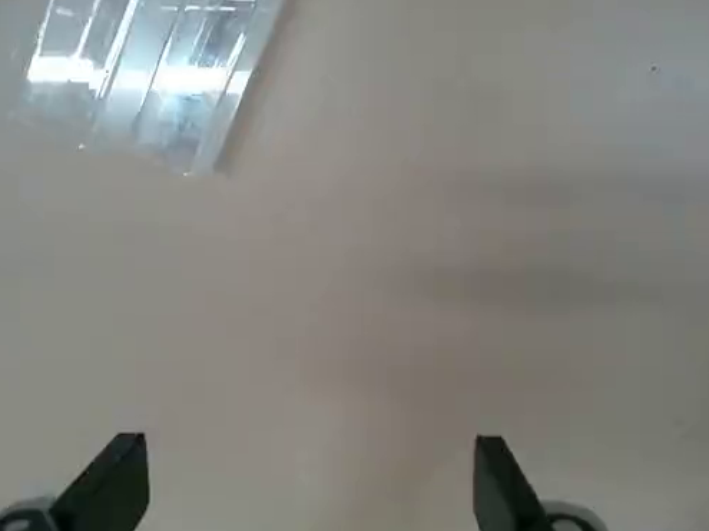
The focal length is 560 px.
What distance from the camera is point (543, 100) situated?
0.561m

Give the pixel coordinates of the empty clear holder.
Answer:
(112, 35)

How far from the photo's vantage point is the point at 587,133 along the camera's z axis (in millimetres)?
567

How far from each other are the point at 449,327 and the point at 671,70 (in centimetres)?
34.1

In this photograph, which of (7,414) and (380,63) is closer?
(380,63)

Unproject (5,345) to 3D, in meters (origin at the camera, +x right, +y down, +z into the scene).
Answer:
(-0.418, 0.096, 0.651)

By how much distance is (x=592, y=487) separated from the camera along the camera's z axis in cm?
66.8

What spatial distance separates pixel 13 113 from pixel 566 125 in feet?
1.900

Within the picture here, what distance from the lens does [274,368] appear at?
25.41 inches

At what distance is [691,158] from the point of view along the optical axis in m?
0.569

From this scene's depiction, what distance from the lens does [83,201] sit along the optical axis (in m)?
0.604

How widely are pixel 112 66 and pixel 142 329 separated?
0.290 meters

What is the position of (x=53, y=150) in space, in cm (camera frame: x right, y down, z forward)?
(-32.5, -12.4, 59.0)

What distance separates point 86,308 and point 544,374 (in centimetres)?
53.2

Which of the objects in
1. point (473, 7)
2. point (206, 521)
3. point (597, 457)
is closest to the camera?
point (473, 7)

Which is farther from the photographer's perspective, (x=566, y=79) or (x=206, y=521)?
(x=206, y=521)

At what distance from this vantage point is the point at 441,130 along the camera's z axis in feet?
1.877

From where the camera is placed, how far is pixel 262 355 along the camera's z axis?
64.2 cm
